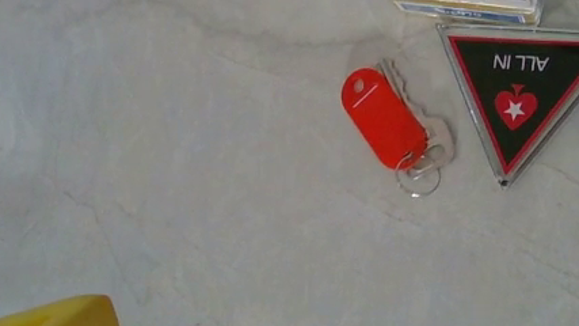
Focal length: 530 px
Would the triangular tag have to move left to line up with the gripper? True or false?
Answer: true
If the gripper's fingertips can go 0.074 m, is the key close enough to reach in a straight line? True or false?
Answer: false
